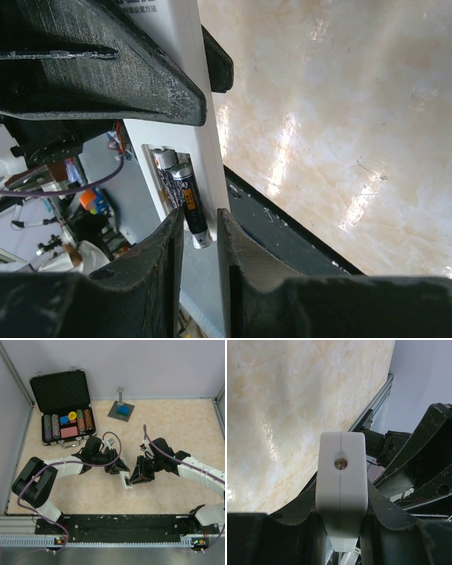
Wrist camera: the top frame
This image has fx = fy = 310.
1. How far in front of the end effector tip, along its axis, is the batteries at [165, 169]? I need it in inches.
~0.4 inches
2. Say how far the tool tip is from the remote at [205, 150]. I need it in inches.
~1.5 inches
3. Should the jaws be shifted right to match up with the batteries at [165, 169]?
No
